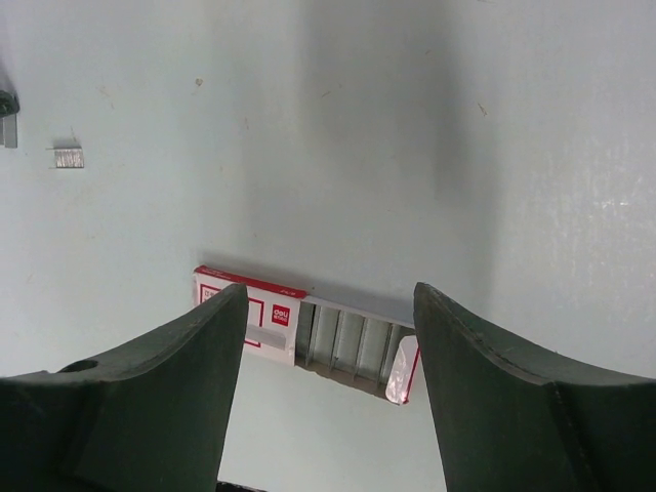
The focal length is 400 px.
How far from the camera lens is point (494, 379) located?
76mm

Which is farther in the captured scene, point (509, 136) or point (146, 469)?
point (509, 136)

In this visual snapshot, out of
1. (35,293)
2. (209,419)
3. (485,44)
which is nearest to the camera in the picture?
(209,419)

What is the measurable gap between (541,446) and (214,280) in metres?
0.188

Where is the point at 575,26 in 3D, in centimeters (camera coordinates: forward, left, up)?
(14.6, -8.9, 8.2)

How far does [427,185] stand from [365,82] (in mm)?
54

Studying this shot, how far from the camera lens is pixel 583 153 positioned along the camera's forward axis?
0.152m

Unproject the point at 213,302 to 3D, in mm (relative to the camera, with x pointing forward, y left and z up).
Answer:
(122, 36, -16)

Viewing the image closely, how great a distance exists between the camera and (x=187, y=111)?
8.56 inches

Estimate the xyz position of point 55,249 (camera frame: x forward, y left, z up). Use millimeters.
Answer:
(283, 198, 0)

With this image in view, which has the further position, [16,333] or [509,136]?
[16,333]

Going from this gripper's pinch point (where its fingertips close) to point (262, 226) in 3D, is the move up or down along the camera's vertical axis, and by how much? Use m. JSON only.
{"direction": "up", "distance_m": 0.029}

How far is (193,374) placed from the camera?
0.094 m

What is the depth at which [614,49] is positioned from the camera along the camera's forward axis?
143 mm

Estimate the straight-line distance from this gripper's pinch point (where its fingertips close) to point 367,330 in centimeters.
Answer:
5.4

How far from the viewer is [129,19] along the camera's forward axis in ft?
0.725

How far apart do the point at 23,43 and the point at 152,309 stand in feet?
0.626

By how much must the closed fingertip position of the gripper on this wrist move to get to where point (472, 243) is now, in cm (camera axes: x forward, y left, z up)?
(2.5, -6.2, 1.9)

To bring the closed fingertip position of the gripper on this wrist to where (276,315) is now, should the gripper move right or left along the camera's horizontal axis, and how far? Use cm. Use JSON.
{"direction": "left", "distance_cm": 2.8}

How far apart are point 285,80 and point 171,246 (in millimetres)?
118

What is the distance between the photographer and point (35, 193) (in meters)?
0.280

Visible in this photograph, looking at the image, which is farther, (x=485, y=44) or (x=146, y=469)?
(x=485, y=44)

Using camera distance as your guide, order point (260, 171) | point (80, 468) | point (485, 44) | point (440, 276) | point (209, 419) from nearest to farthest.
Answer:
point (80, 468) < point (209, 419) < point (485, 44) < point (440, 276) < point (260, 171)

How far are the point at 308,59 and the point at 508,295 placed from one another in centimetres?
14.0

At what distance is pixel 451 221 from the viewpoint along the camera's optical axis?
176 millimetres

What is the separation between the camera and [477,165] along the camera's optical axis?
167 mm

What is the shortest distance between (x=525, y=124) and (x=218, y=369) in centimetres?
14.4
